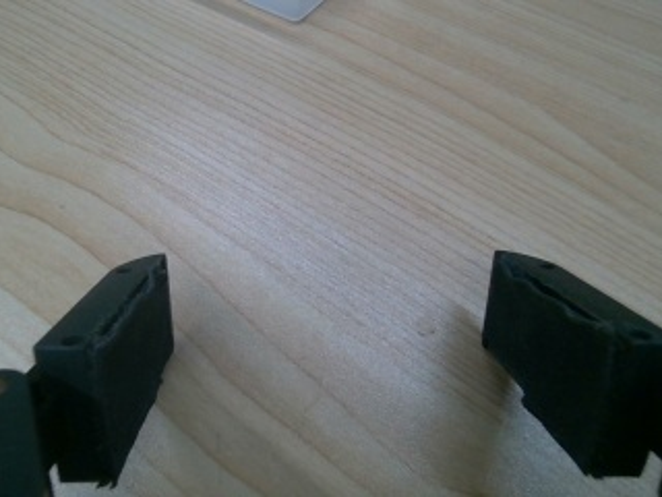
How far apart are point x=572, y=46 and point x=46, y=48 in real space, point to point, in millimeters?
The actual distance between point x=572, y=46 and point x=46, y=48 is close to 186 mm.
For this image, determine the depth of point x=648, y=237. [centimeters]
Relative to the camera, point x=648, y=237 sits at a depth of 12.8 cm.
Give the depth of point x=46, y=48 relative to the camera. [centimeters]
In this image, the depth of point x=46, y=48 is roughly 14.9 cm.
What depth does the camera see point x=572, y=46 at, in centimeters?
Measured from the camera, point x=572, y=46 is 16.7 cm away.
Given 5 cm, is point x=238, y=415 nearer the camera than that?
No
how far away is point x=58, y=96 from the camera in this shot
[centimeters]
Relative to the camera, point x=58, y=96 sits at a depth of 13.7 cm.
